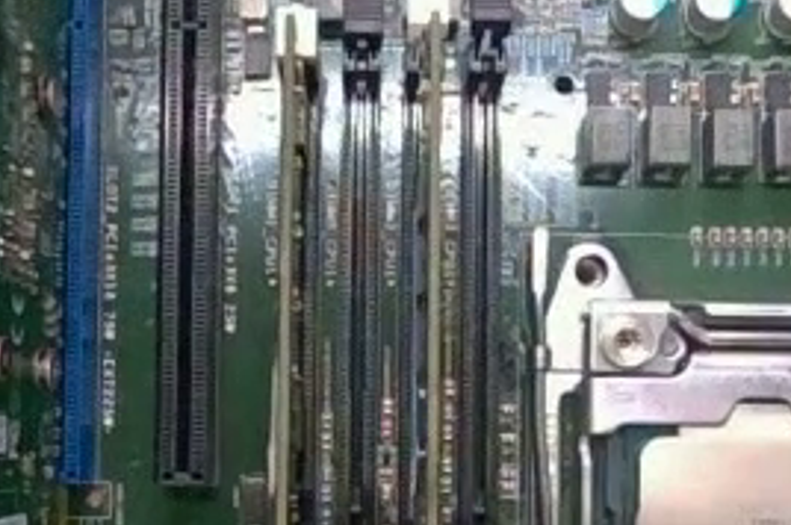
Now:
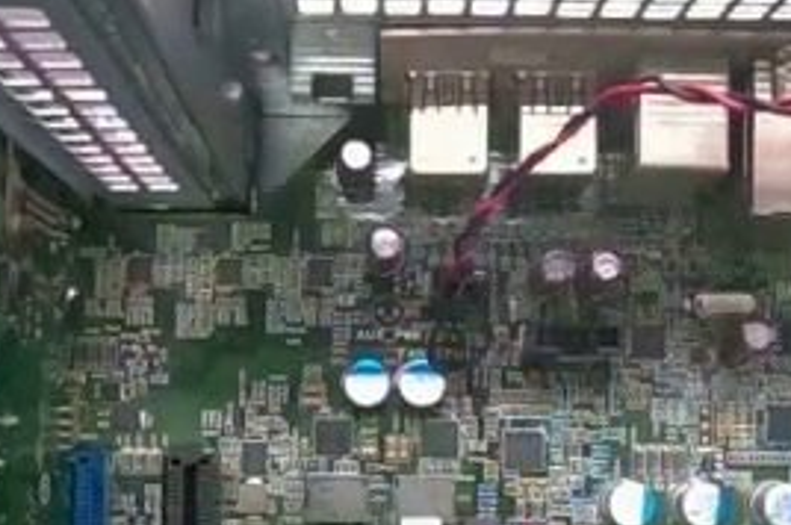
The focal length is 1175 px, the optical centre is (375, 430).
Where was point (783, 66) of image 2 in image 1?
out of view
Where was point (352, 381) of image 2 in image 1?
out of view
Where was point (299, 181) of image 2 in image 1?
out of view
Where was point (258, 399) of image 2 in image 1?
out of view
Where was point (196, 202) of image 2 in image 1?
out of view
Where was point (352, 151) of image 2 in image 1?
out of view
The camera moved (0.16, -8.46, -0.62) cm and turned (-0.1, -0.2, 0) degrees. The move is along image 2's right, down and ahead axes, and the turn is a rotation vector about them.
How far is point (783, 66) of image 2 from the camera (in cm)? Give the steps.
Same point in image 1: out of view, so can't triangulate
Depth by eye: about 17.8 cm
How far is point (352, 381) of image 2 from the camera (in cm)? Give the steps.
Same point in image 1: out of view, so can't triangulate
Depth by eye: about 19.8 cm
